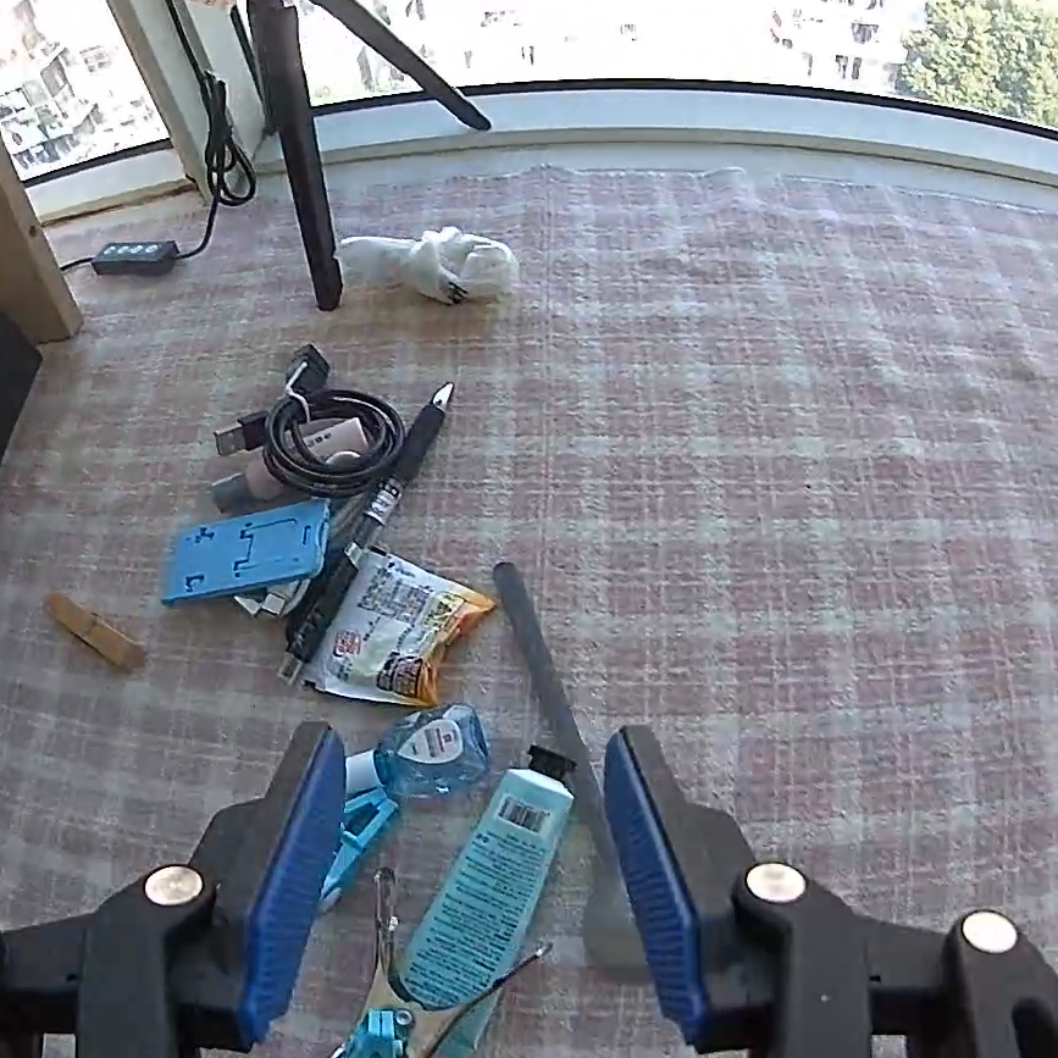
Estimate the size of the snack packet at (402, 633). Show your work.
True size ≈ 5.5 cm
Edges: (369, 699), (432, 574)
Size in the image = sqrt((432 - 369)^2 + (699 - 574)^2) = 140 px
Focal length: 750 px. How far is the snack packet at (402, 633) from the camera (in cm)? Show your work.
Distance from the camera = focal length * true size / size in the image = 750 * 5.5 / 140 = 29.5 cm
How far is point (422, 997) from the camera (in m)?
0.220
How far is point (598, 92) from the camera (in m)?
0.415
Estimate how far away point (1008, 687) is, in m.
0.241
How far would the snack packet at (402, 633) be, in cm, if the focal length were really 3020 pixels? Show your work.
Distance from the camera = focal length * true size / size in the image = 3020 * 5.5 / 140 = 118.6 cm
